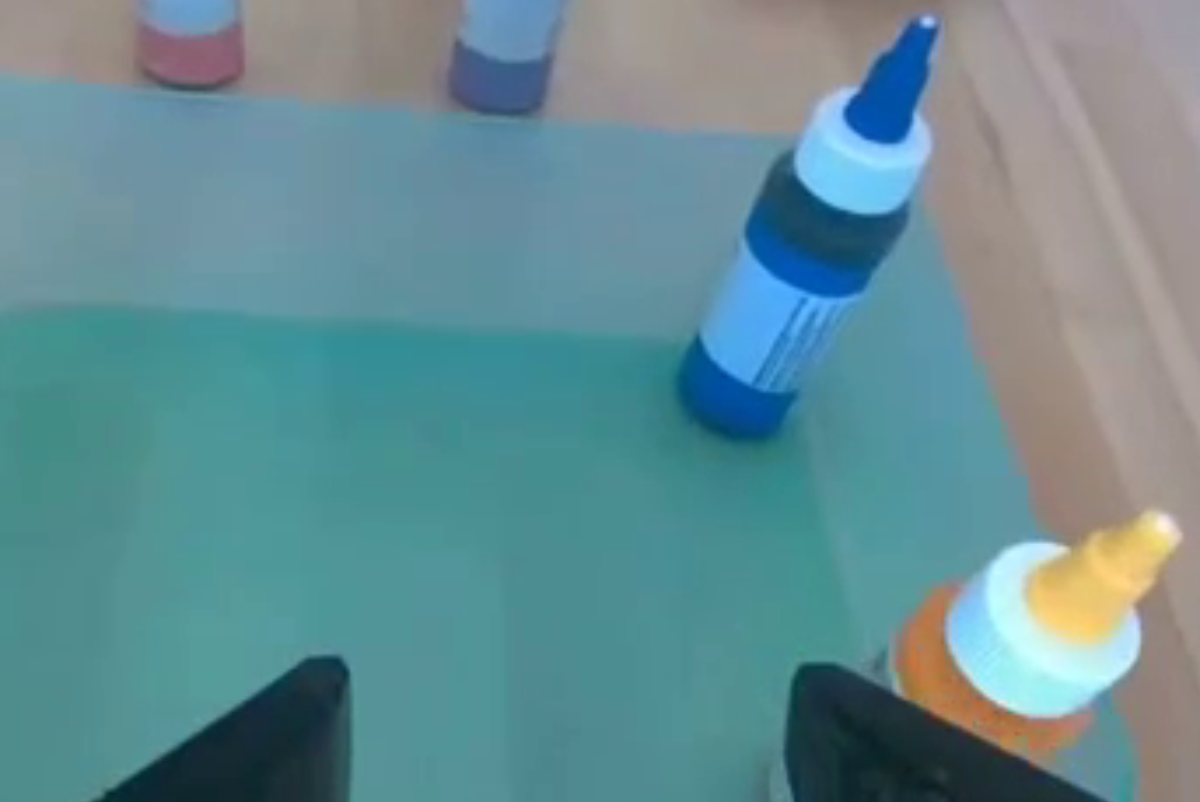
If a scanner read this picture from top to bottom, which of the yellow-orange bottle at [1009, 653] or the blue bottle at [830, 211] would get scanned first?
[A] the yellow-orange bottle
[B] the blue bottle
B
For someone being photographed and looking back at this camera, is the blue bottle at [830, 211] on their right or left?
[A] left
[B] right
A
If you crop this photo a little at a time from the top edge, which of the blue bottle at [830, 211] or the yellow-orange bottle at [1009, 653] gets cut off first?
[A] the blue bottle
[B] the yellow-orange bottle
A
